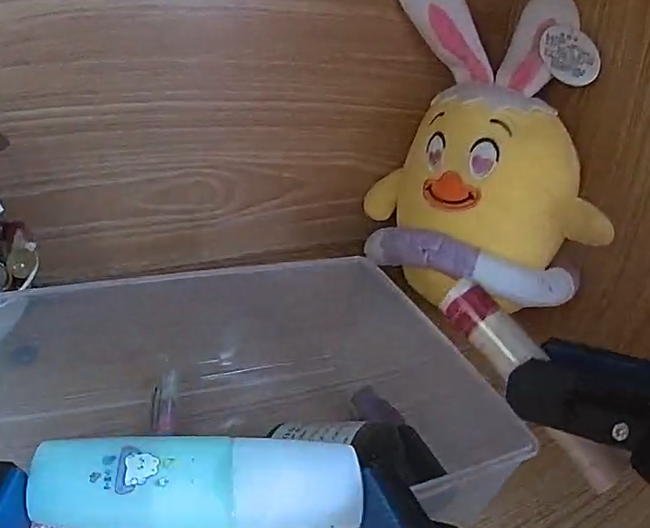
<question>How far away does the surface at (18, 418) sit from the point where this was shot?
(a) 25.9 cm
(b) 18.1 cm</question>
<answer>a</answer>
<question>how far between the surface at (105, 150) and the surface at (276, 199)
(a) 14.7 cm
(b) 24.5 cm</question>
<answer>a</answer>
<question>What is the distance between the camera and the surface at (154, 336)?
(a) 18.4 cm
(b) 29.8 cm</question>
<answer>b</answer>
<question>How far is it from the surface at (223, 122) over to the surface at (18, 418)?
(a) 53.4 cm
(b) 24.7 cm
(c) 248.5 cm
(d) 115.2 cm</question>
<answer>b</answer>
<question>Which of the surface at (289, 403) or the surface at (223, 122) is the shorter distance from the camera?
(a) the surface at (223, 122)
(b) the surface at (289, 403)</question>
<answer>b</answer>
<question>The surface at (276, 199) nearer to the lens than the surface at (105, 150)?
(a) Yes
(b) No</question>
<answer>b</answer>
